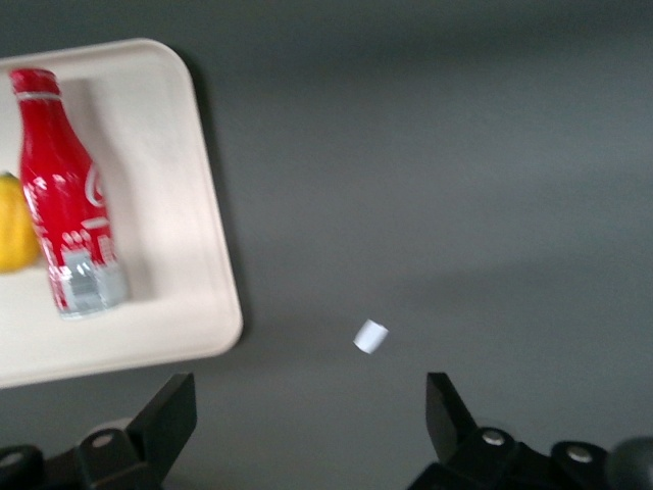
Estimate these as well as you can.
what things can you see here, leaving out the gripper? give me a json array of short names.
["tray", "red bottle", "yellow object", "small white piece"]

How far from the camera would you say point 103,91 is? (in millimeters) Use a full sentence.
Point 103,91 has a depth from the camera of 318 mm.

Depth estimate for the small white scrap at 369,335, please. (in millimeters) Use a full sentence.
From where the picture was taken, the small white scrap at 369,335 is about 367 mm away.

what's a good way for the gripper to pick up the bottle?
grip it gently around the middle

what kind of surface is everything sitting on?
it's a plain, dark grey surface.

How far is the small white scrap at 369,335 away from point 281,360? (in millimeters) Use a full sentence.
The small white scrap at 369,335 and point 281,360 sit about 87 mm from each other.

